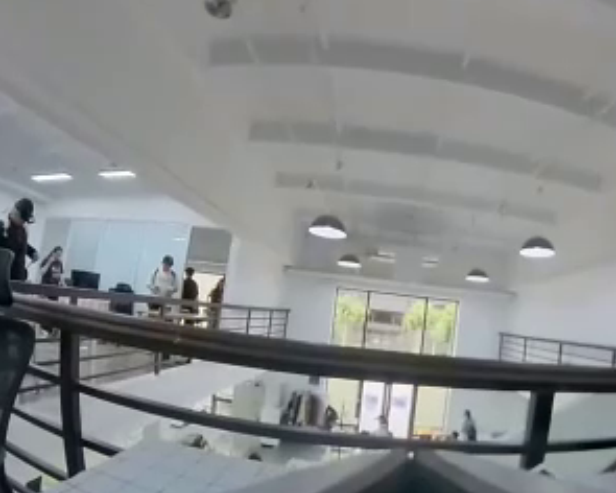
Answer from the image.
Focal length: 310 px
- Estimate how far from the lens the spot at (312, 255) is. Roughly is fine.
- roughly 701 cm
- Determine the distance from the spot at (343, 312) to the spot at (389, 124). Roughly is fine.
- roughly 391 cm
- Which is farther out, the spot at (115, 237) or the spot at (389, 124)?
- the spot at (115, 237)
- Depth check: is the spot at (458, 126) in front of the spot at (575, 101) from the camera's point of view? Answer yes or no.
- no
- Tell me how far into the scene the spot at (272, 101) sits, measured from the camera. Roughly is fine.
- roughly 414 cm
